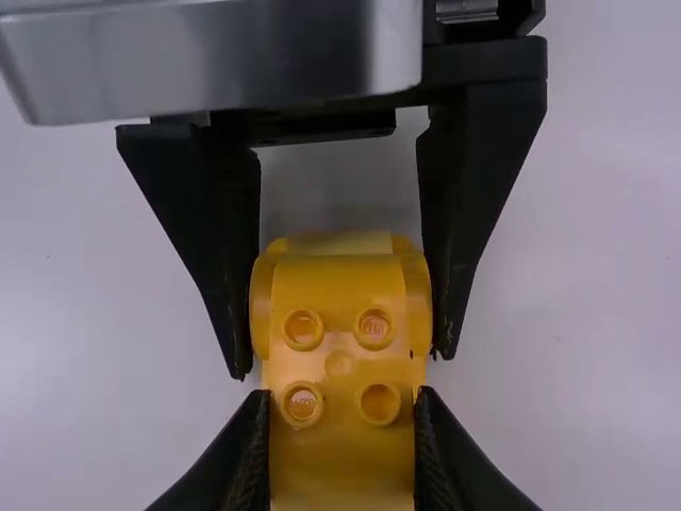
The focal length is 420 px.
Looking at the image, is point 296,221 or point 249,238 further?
point 296,221

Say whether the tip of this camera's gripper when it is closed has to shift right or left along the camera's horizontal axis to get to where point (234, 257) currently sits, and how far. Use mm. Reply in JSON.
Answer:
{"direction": "left", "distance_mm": 30}

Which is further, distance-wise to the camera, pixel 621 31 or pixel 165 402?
pixel 621 31

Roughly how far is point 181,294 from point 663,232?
0.601 feet

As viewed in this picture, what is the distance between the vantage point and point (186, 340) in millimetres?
148

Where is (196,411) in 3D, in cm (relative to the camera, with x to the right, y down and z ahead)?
(-4.9, 5.1, 14.0)

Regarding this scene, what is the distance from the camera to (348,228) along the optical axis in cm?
16.0

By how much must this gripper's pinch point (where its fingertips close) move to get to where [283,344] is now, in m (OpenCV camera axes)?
(-0.014, -0.016, 0.000)

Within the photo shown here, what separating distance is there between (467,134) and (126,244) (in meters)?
0.13

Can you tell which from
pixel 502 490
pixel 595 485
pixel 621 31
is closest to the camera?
pixel 502 490

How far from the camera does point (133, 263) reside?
0.16 meters

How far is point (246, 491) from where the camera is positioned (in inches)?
2.74

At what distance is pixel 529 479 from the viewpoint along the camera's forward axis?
13.1 centimetres

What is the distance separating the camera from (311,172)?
16.9cm

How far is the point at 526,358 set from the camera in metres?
0.14

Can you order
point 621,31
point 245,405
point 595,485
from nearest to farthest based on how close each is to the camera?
1. point 245,405
2. point 595,485
3. point 621,31

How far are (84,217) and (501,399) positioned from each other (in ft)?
0.56

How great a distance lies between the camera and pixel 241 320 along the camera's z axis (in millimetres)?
119

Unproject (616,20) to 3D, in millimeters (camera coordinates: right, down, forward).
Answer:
(128, -112, 193)

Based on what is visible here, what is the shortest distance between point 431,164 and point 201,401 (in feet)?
0.35

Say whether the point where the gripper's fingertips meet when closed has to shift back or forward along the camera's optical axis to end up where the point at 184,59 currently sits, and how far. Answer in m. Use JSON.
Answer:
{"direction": "back", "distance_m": 0.045}

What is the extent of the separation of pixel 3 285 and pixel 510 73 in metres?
0.18

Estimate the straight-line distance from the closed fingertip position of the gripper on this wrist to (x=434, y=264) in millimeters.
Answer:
49

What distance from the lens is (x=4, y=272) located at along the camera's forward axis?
158mm

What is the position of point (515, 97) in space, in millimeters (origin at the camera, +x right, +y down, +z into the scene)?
(37, -35, 89)

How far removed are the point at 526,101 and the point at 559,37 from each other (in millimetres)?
135

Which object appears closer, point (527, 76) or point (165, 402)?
point (527, 76)
